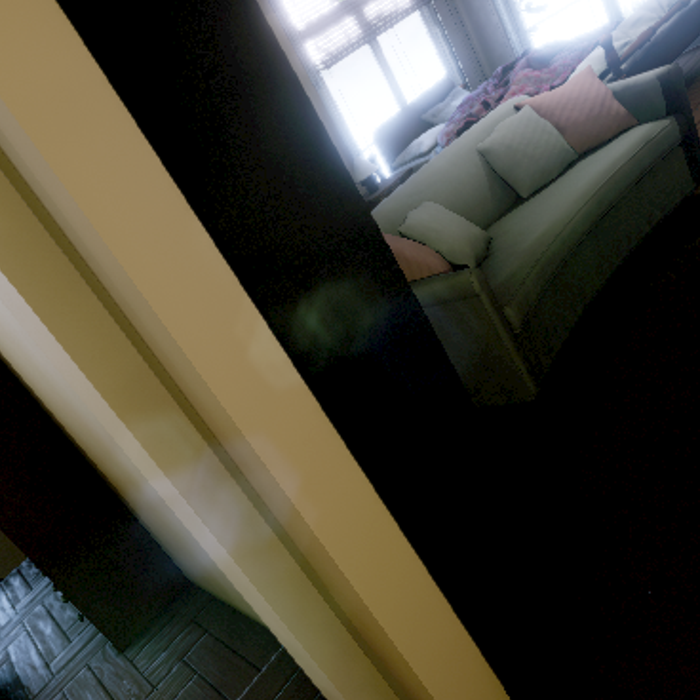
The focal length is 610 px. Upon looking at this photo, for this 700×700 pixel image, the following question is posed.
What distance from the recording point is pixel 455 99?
6800 mm

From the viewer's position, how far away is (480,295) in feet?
7.58

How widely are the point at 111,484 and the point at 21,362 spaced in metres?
0.68

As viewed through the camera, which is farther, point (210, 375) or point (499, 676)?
point (499, 676)

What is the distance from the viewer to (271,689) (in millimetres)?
1898

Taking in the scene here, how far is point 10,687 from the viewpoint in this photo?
2.66 meters

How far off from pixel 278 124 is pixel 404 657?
1.04 meters

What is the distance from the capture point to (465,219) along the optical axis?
300 cm

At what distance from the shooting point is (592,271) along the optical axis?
9.84 ft

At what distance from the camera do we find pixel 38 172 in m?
0.85

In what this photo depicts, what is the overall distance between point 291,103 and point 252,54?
11cm

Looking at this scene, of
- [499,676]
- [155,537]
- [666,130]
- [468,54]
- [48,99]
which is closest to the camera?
[48,99]

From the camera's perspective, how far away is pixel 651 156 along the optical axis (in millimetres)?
3210

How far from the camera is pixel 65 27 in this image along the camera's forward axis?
2.78ft

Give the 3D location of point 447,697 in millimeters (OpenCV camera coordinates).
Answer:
(199, 725, 1238)

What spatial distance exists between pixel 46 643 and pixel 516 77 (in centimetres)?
539

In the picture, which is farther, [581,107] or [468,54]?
[468,54]

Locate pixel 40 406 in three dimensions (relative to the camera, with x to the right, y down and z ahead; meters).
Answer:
(-1.28, 0.23, 2.35)

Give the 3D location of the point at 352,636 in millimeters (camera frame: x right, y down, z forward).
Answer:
(2, 639, 1307)

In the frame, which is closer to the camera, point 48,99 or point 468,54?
point 48,99

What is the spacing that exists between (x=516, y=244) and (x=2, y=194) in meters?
2.31

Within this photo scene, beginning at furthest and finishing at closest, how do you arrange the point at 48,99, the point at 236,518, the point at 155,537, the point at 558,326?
the point at 558,326 → the point at 155,537 → the point at 236,518 → the point at 48,99

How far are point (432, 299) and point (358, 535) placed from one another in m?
1.42
